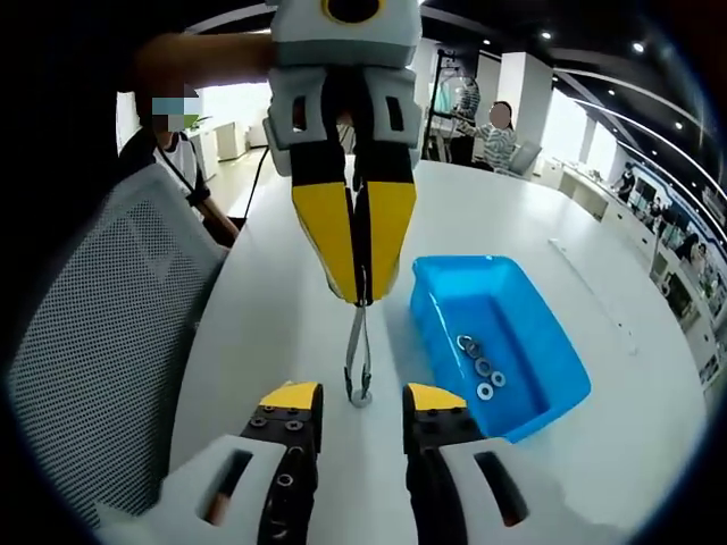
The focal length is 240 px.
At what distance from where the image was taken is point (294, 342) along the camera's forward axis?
0.652ft

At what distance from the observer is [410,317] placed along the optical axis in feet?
0.751

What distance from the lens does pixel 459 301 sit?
24.4 centimetres

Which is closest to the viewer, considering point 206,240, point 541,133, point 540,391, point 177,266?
point 540,391

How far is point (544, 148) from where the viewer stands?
3.079 metres

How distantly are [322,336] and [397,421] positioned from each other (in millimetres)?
97

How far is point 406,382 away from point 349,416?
53 mm

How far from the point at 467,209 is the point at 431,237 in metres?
0.163

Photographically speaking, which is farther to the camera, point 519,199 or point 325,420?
point 519,199

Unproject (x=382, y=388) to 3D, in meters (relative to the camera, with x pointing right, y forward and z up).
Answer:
(0.013, 0.173, -0.087)

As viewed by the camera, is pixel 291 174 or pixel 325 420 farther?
pixel 325 420

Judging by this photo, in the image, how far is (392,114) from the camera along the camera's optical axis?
0.317 ft

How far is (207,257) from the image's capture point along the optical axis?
0.827 feet

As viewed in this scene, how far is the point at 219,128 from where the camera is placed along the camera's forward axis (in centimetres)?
273.2

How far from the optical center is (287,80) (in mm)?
88

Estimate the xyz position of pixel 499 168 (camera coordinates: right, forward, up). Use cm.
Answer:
(116.7, 170.1, 95.2)

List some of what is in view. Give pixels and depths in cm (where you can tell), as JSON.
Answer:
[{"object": "tweezers", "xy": [358, 346]}, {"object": "mesh chair", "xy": [101, 340]}, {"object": "washer", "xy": [360, 396], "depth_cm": 16.6}, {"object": "container", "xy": [454, 285], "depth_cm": 23.7}]

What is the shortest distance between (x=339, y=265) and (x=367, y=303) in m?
0.020
